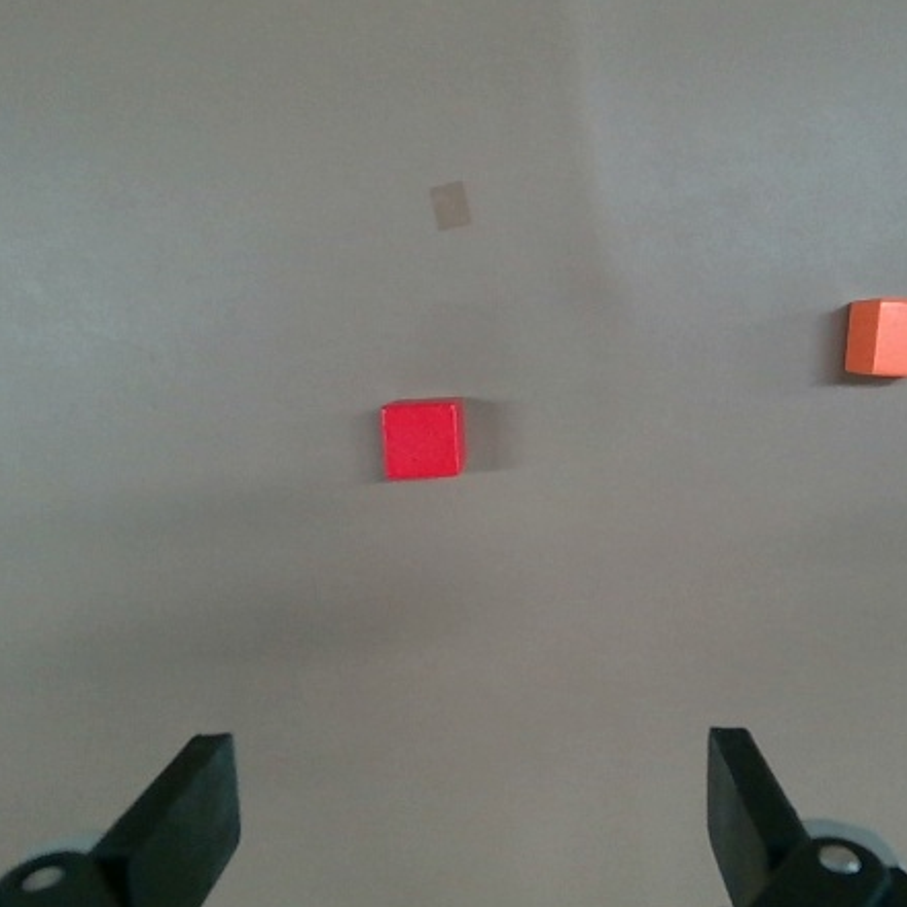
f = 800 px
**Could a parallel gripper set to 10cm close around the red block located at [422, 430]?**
yep

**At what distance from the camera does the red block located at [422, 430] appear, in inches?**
about 20.4in

